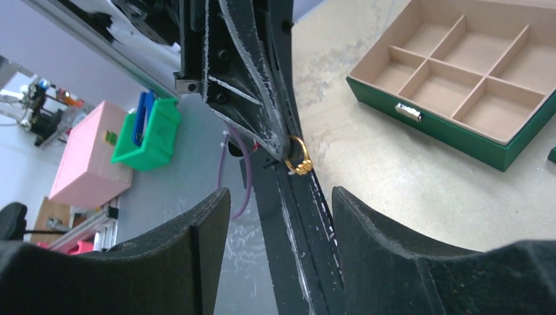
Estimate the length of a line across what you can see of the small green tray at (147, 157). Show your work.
Real size: about 17.9 cm
Opposite edges: (138, 170), (159, 99)
Size in the image = sqrt((159 - 138)^2 + (170 - 99)^2) = 74 px
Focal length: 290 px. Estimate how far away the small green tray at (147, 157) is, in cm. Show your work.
Distance from the camera = focal length * real size / size in the image = 290 * 17.9 / 74 = 70.1 cm
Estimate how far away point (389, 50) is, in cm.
44.3
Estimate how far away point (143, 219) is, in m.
0.636
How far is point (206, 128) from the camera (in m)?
0.654
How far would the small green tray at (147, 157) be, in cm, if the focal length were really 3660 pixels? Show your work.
Distance from the camera = focal length * real size / size in the image = 3660 * 17.9 / 74 = 885.3 cm
